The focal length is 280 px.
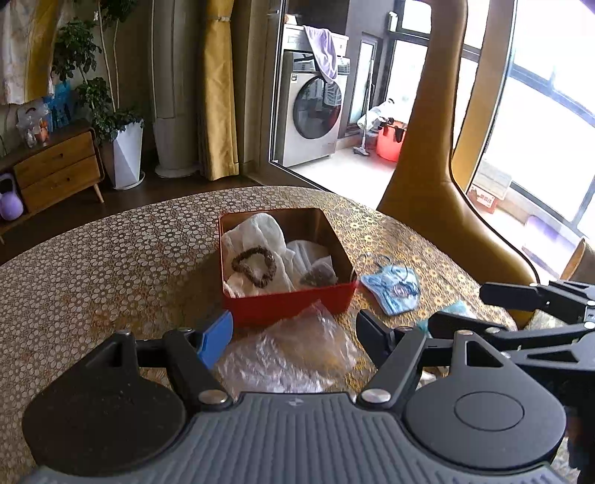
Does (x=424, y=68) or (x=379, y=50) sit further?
(x=379, y=50)

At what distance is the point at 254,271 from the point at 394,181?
2.027 ft

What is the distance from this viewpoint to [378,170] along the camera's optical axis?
2.055 metres

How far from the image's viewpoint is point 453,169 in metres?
0.845

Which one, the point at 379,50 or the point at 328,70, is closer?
the point at 328,70

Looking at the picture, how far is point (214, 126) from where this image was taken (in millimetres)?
1347

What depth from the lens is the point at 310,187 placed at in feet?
4.668

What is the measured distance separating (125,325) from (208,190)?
4.148 ft

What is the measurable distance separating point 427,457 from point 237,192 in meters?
0.618

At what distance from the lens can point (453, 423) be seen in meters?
0.042

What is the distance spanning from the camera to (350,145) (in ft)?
7.579

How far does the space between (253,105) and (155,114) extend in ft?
1.921

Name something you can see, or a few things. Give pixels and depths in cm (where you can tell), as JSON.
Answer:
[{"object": "white cloth", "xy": [260, 235], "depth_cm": 40.9}, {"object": "clear plastic bag", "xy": [294, 353]}, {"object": "gold-patterned cloth", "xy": [111, 268], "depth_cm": 40.6}, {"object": "red tin box", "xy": [289, 302], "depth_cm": 34.0}, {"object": "blue face mask", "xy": [394, 288], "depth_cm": 41.9}, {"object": "brown scrunchie", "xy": [253, 264], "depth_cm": 39.1}]

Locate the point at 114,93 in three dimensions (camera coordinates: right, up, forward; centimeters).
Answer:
(-101.3, 86.7, 114.4)

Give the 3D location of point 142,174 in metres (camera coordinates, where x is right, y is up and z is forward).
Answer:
(-0.971, 0.465, 1.544)

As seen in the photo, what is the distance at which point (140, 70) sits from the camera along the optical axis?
117.6 cm

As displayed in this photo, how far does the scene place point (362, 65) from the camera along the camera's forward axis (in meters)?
1.894

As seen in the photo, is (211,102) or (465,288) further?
(211,102)
